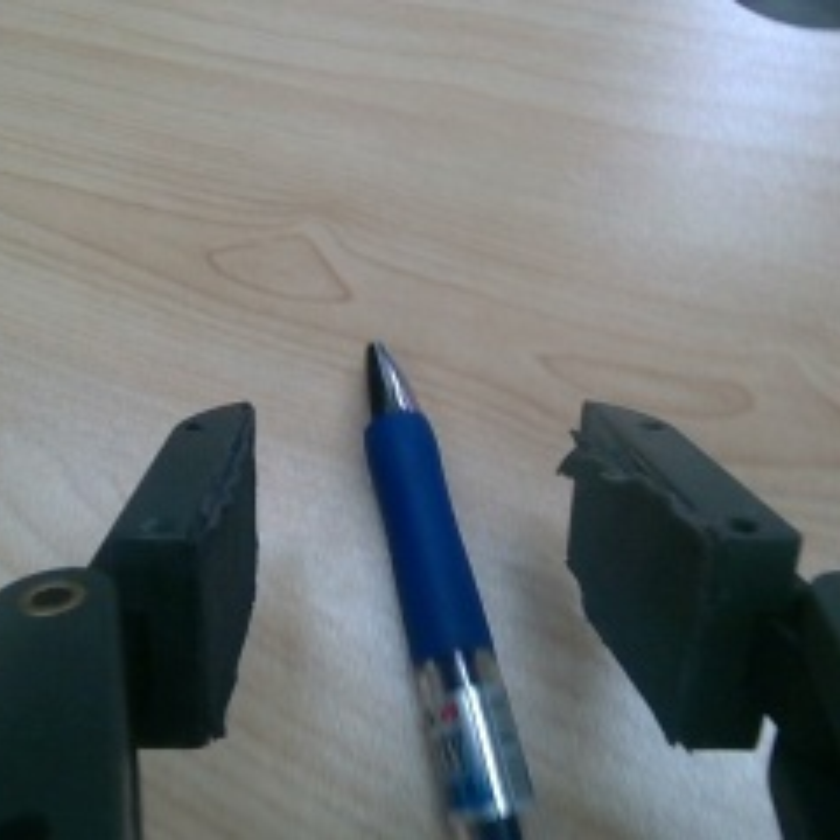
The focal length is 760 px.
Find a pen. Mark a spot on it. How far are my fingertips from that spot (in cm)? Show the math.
Where the fingertips would meet: pixel (412, 463), depth ~ 11.2 cm
Pen: pixel (484, 782), depth ~ 9.8 cm
Ahead = object depth - fingertip depth = 9.8 - 11.2 = -1.4 cm
Right of the fingertips ~ 0.8 cm
Down from the fingertips ~ 4.0 cm
Straight-line distance = sqrt(ahead**2 + right**2 + down**2) = sqrt((-1.4)**2 + 0.8**2 + 4.0**2) = 4.3 cm
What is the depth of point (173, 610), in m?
0.071
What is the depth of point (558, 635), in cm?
11.4
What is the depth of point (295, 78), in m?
0.178
